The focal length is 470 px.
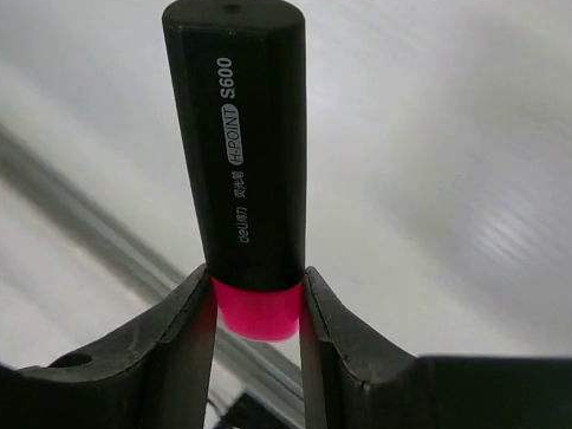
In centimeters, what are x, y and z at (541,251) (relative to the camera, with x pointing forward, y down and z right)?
(21.5, 1.7, 11.8)

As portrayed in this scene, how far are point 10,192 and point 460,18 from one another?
0.380 metres

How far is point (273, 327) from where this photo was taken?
0.139 meters

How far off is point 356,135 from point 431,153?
3.8 centimetres

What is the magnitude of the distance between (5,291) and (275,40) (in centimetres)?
53.0

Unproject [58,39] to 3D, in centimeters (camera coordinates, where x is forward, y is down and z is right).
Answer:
(29.8, -11.4, -14.9)

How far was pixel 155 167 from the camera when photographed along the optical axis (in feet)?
1.012

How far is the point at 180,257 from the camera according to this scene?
0.338 m

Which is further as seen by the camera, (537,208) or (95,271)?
(95,271)

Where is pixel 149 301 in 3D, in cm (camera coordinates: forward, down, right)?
(37.4, 7.1, -11.1)

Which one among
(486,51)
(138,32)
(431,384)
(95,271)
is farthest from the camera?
(95,271)

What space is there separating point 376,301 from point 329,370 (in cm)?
20.8

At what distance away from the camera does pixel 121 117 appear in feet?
0.993

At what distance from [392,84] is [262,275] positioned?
0.131 metres

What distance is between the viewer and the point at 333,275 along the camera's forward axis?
0.279 metres

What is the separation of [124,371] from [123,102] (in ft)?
0.858

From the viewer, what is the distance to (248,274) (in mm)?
120

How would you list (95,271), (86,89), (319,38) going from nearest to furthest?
(319,38)
(86,89)
(95,271)

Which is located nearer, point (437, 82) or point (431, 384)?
point (431, 384)

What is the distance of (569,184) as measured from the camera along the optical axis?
197mm

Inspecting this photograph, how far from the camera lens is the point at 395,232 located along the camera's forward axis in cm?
24.6

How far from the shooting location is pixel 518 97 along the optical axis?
192 mm

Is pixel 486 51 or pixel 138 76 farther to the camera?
pixel 138 76
